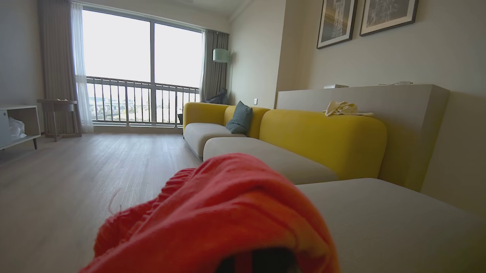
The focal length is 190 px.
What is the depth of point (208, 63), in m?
3.486
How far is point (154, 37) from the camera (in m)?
3.204
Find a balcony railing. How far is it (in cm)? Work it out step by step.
Position in the image: (127, 101)
Endpoints: (139, 124), (144, 82)
Size in the image = √((144 - 139)² + (124 - 82)²) = 42 px
Real size ≈ 75.9 cm
Distance = focal length · real size / size in the image = 190 · 75.9 / 42 = 343.4 cm
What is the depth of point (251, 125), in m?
1.939
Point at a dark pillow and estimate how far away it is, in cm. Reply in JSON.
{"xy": [238, 125], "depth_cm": 200.1}
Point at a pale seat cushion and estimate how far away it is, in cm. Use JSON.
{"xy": [302, 171], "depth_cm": 97.5}
